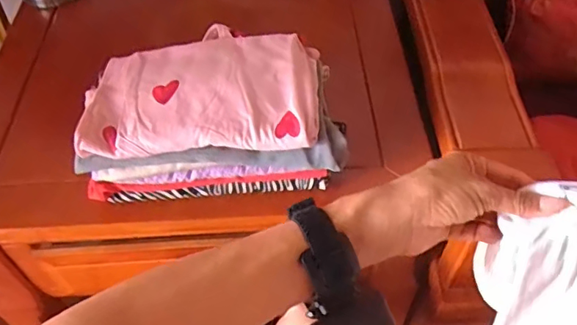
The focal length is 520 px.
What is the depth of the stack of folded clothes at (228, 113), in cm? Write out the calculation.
Edge pixels: (73, 143), (345, 125)
Real span ≈ 33.4 cm
Span in pixels = √((345 − 73)² + (143 − 125)²) = 273 px
Depth = focal length × real span ÷ span in pixels = 520 × 33.4 ÷ 273 = 63.6 cm
